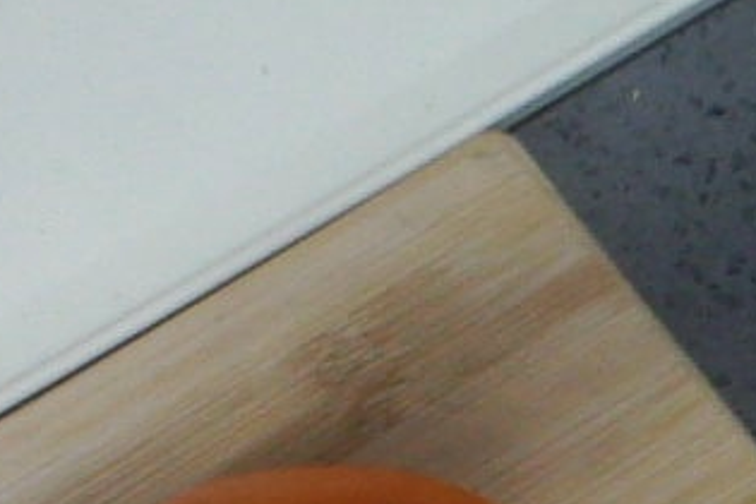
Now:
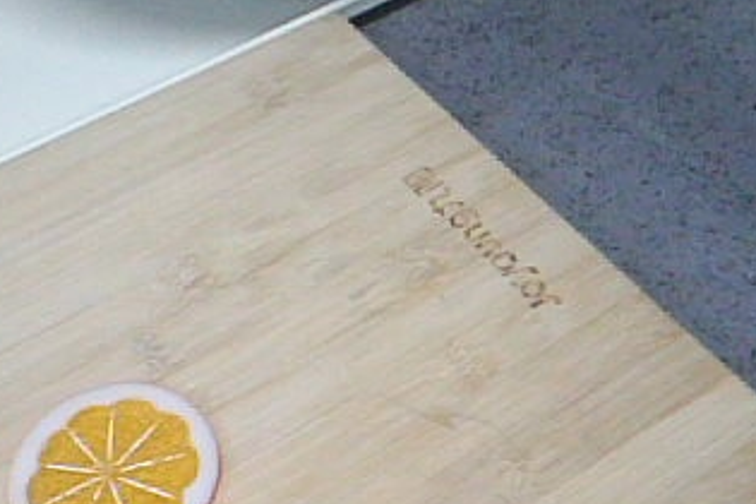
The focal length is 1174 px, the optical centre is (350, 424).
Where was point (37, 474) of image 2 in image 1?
out of view
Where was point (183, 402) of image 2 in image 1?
out of view
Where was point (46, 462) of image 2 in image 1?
out of view
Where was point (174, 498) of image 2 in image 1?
out of view
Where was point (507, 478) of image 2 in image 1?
out of view
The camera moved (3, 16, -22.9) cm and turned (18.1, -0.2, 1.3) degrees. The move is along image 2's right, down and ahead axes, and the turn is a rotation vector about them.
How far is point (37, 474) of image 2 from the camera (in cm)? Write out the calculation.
Match in image 1: out of view, so can't triangulate
Depth by eye ≈ 32.0 cm
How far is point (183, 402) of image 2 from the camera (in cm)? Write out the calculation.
Match in image 1: out of view, so can't triangulate
Depth by eye ≈ 33.2 cm
